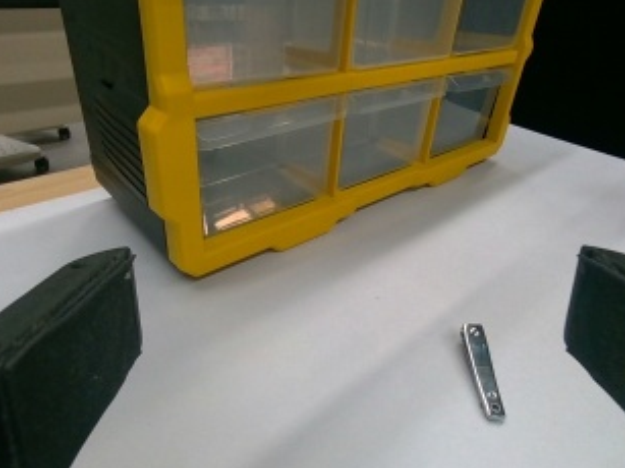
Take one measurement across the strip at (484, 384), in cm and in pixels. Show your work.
Actual size ~ 5.5 cm
Edges: (469, 324), (494, 421)
Size in pixels = sqrt((494 - 469)**2 + (421 - 324)**2) = 100 px
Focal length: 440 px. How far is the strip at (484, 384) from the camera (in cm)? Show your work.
Distance = focal length * actual size / size in pixels = 440 * 5.5 / 100 = 24.2 cm
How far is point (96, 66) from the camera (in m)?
0.27
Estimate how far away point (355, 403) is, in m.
0.22
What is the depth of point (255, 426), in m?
0.21
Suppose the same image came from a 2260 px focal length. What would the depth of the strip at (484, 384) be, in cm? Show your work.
Distance = focal length * actual size / size in pixels = 2260 * 5.5 / 100 = 124.3 cm
